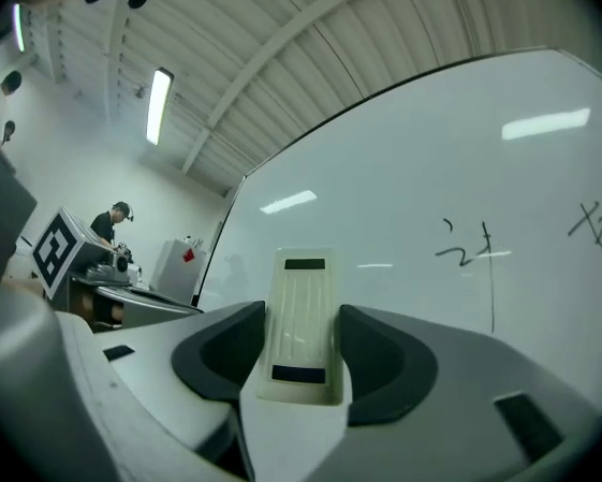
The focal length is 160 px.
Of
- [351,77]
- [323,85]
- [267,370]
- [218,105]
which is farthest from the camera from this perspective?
[218,105]

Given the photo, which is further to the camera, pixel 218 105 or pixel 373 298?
pixel 218 105

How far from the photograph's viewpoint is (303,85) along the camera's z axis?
3.584 feet

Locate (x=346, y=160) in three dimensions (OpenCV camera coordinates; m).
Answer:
(0.085, -0.153, 0.279)

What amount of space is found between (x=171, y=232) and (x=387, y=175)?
2.953 m

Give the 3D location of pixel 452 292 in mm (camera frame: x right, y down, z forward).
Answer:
(136, 50, 112)

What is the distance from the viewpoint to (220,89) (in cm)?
118.1

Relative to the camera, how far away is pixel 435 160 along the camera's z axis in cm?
15.7

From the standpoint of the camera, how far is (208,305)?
0.469 meters

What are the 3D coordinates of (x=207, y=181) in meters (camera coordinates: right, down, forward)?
(-1.749, -1.070, 2.677)

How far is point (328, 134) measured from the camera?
1.184 ft

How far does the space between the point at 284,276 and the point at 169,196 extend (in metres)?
3.058

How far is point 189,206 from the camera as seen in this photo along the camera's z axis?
2425 millimetres

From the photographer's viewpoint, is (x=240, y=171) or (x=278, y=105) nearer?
(x=278, y=105)

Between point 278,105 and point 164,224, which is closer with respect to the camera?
point 278,105

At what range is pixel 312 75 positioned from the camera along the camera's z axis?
995 millimetres

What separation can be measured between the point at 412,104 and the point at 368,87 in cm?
137.2

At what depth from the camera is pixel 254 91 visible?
1201 mm

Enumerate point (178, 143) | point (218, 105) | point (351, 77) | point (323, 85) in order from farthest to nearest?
point (178, 143)
point (218, 105)
point (323, 85)
point (351, 77)

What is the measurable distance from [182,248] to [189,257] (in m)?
0.141

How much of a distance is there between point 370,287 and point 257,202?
0.424 meters

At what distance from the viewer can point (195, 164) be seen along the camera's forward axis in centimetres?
232.8

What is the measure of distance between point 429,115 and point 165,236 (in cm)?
303.9
